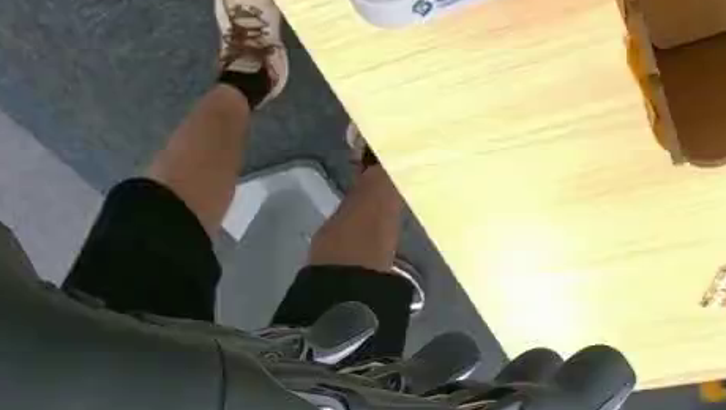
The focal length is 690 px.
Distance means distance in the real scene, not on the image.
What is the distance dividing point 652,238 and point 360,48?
246 millimetres

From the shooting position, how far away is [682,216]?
0.43m

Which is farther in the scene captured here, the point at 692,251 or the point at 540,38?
the point at 692,251

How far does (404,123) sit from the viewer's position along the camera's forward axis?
39.0 cm

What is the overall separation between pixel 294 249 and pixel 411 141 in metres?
1.12

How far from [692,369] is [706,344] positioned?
4.8 cm

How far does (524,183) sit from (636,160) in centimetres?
6.9

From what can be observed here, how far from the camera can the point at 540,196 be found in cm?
42.7

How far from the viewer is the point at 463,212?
448 millimetres

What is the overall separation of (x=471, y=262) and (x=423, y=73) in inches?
7.24

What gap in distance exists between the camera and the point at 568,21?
1.050ft

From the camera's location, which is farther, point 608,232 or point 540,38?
point 608,232

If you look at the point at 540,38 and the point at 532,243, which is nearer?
the point at 540,38

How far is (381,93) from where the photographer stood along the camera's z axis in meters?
0.37

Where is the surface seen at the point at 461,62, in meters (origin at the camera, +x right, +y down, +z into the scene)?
(0.051, -0.073, 0.347)

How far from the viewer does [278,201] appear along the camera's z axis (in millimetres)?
1573

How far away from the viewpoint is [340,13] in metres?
0.33

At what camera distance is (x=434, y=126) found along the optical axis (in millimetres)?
388

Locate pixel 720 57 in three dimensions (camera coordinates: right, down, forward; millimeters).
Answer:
(137, -57, 248)

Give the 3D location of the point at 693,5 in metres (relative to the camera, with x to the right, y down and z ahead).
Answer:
(0.129, -0.078, 0.254)

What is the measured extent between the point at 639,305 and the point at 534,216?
14.8 centimetres
